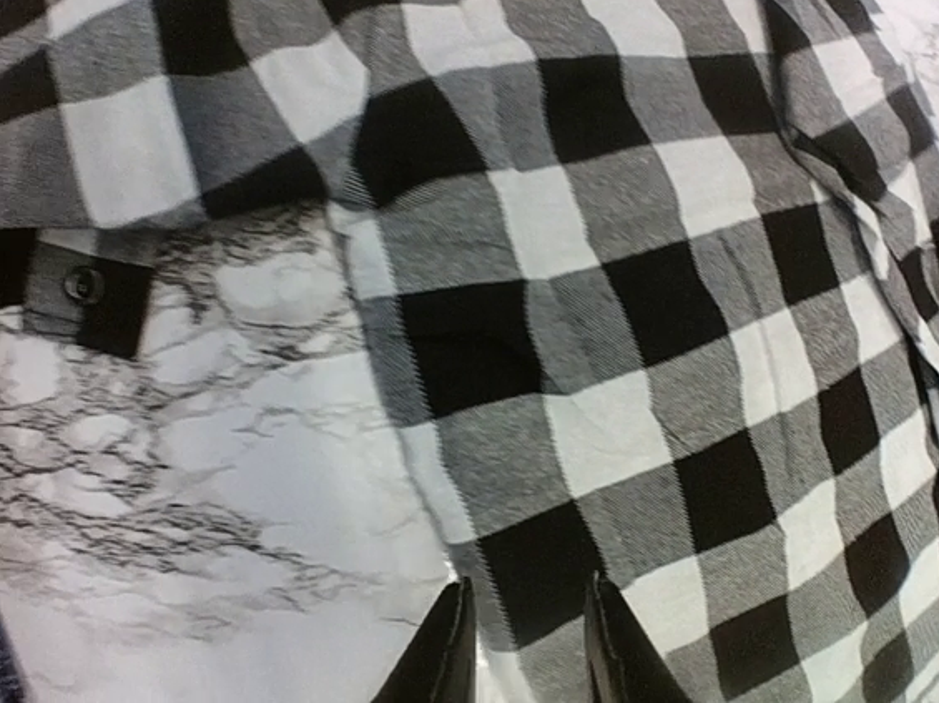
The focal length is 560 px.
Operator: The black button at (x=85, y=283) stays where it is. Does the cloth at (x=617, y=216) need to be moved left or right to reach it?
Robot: left
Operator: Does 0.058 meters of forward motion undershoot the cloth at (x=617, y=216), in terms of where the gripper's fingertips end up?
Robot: Yes.
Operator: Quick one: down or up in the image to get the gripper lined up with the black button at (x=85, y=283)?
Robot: up
